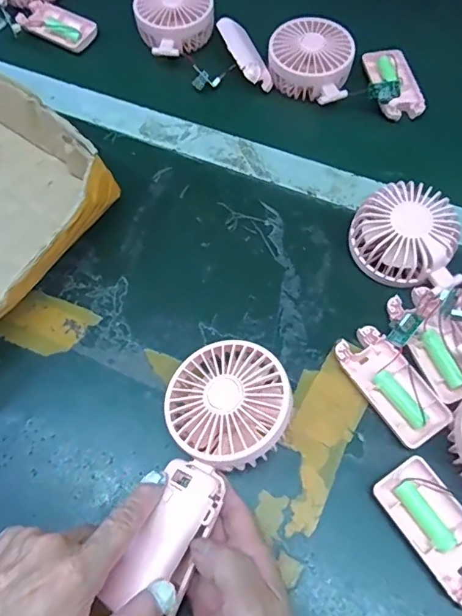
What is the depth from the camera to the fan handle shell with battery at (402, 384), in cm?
37.7
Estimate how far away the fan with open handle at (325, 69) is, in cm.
51.5
